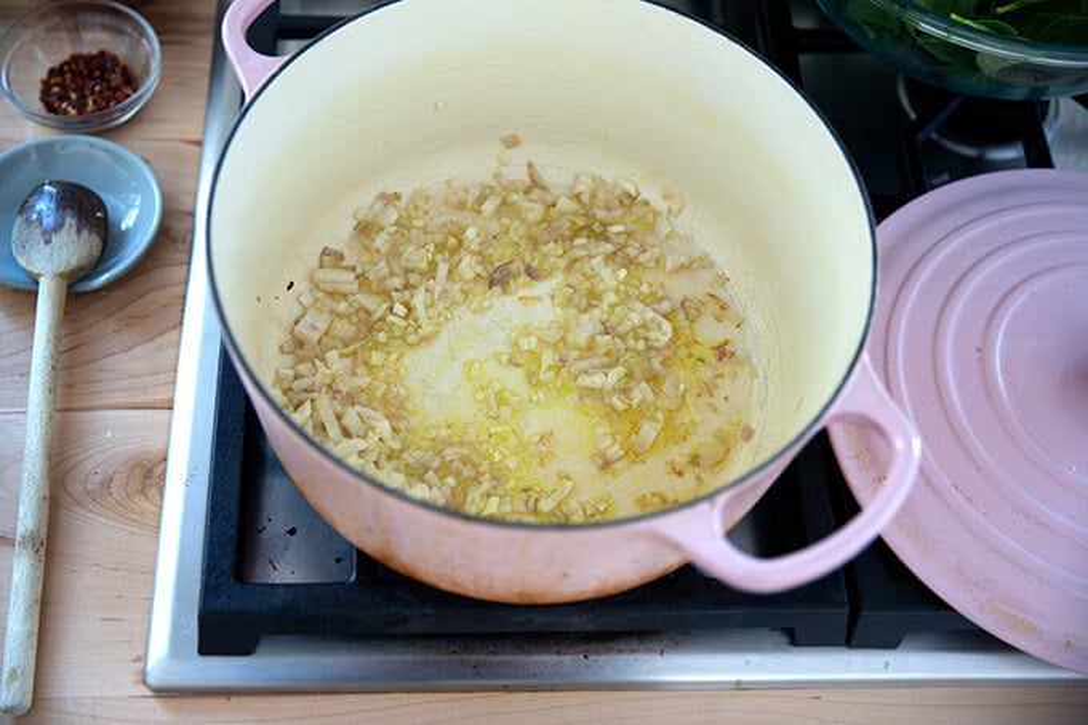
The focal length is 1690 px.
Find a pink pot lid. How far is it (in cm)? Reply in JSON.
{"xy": [989, 400], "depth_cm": 83.2}
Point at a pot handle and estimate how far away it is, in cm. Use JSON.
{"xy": [836, 544], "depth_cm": 67.3}
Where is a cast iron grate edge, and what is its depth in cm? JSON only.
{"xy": [468, 615], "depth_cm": 78.4}
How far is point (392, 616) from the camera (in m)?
0.783
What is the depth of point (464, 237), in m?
0.925
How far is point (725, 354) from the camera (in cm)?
89.3
